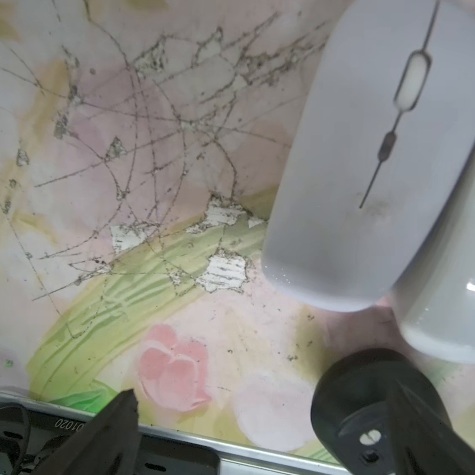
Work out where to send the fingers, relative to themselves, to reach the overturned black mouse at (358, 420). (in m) 0.042m to the right; 0.032m down; 0.017m forward
